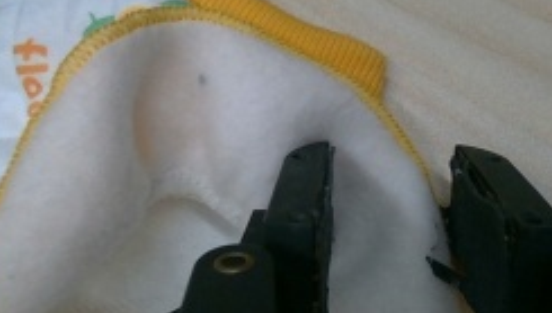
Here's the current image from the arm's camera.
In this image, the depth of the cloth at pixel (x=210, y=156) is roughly 0.100 metres.
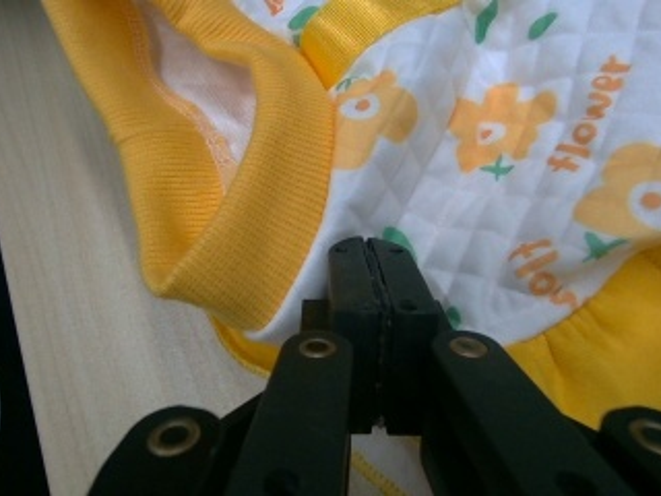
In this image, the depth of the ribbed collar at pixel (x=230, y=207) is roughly 0.089 metres.
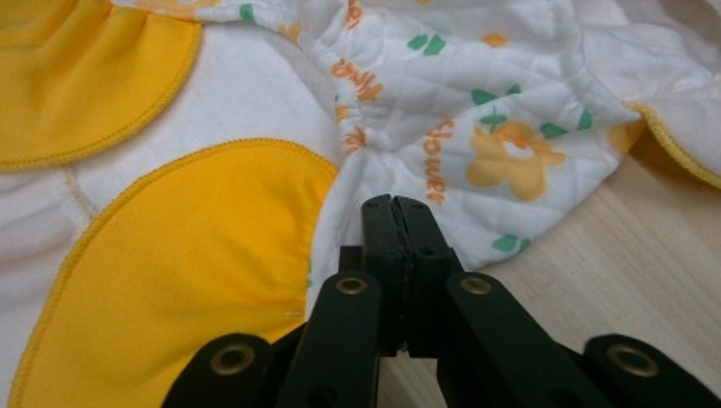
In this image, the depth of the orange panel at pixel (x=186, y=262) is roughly 0.107 metres.
